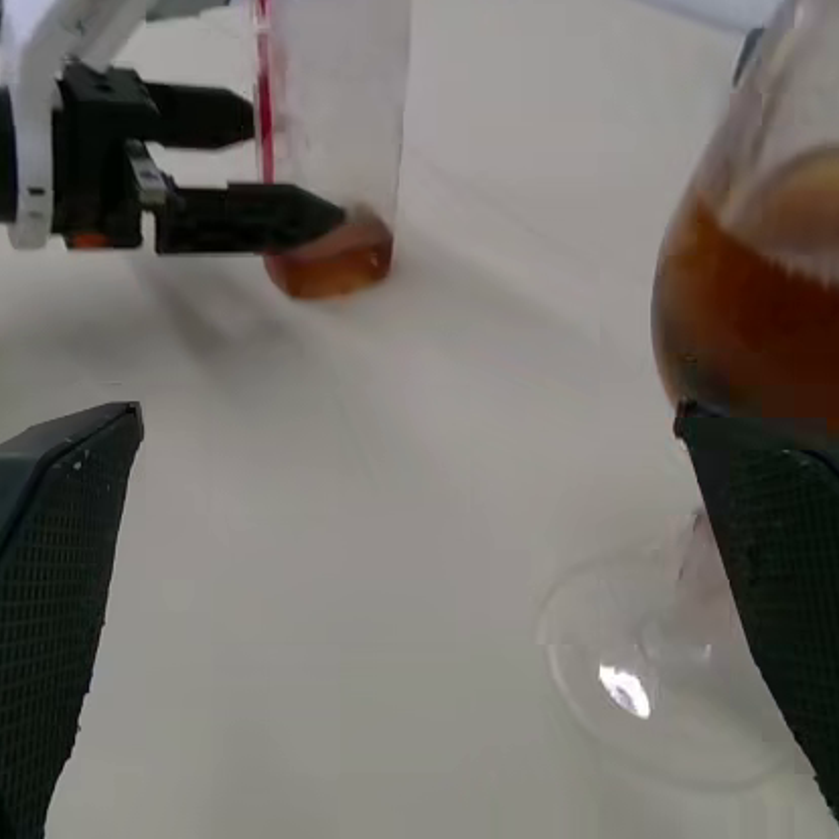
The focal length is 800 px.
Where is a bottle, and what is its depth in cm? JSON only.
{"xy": [333, 17], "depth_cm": 29.9}
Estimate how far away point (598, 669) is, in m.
0.23
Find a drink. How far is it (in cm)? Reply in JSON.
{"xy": [343, 262], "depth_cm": 35.5}
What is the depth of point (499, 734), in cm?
21.3
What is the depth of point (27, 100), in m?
0.26
